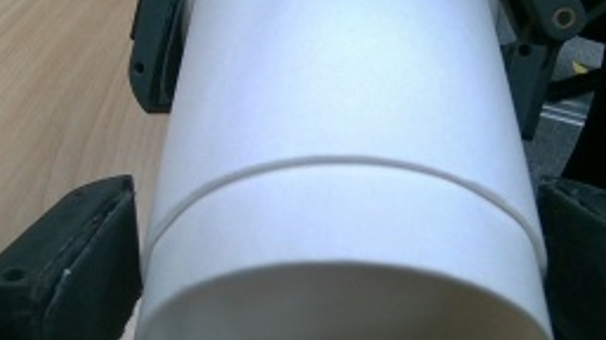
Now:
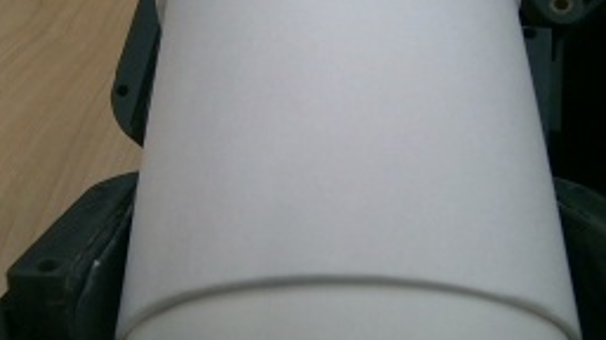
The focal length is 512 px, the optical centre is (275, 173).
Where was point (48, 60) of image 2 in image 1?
out of view
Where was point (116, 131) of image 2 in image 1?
hidden
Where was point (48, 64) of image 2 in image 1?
out of view
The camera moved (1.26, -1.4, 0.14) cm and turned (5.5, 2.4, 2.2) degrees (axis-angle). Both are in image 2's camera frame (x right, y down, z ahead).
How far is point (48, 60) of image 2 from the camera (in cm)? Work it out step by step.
In image 1: out of view, so can't triangulate
Depth by eye ≈ 37.3 cm
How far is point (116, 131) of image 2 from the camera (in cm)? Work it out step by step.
In image 1: hidden, so can't triangulate
Depth by eye ≈ 33.4 cm
